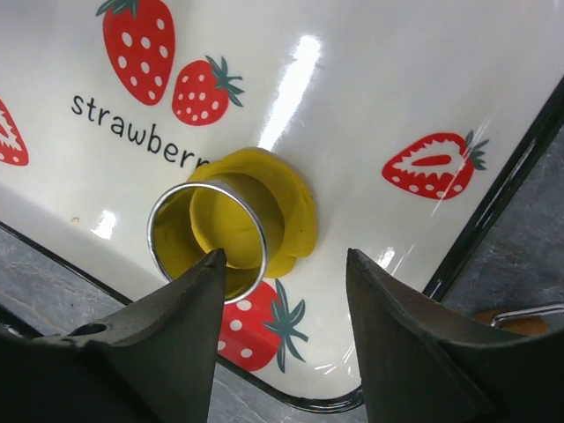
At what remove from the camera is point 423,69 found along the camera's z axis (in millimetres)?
161

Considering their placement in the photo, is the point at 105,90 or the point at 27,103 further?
the point at 27,103

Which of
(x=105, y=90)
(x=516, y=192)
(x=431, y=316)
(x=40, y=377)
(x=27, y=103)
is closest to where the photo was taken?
(x=40, y=377)

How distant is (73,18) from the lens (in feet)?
0.698

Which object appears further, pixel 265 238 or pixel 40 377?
pixel 265 238

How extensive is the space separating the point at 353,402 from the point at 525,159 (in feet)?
0.505

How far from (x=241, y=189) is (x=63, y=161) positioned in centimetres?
14.0

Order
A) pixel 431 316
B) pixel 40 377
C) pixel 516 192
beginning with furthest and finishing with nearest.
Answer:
pixel 516 192 → pixel 431 316 → pixel 40 377

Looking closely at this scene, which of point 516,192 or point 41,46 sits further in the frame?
point 41,46

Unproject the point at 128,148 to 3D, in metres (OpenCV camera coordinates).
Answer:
(-0.090, -0.037, 0.226)

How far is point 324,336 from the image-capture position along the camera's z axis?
0.706 feet

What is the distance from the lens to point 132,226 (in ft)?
0.792

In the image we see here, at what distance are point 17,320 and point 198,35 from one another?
0.286m

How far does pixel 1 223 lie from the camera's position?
0.876 ft

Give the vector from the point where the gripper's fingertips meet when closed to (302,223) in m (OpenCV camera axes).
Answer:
(0.009, -0.012, 0.044)

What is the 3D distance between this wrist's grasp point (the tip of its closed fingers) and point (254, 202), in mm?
40

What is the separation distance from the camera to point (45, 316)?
30.6 centimetres

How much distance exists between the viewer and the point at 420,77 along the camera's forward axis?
0.162 m

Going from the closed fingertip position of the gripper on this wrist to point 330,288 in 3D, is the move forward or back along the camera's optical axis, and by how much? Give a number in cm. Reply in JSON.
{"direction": "forward", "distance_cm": 5.6}

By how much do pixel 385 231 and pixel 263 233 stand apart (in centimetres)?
6.1

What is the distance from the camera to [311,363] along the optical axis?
223mm

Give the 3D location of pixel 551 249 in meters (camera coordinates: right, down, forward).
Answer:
(0.121, 0.017, 0.167)

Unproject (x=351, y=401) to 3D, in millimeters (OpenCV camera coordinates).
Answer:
(39, 107, 212)

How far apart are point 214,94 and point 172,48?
33 millimetres

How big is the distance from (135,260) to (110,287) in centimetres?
2.5

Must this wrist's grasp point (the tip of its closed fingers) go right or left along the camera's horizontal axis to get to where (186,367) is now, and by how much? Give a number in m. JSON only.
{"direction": "left", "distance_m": 0.024}

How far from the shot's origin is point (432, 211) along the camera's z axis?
17.6 centimetres
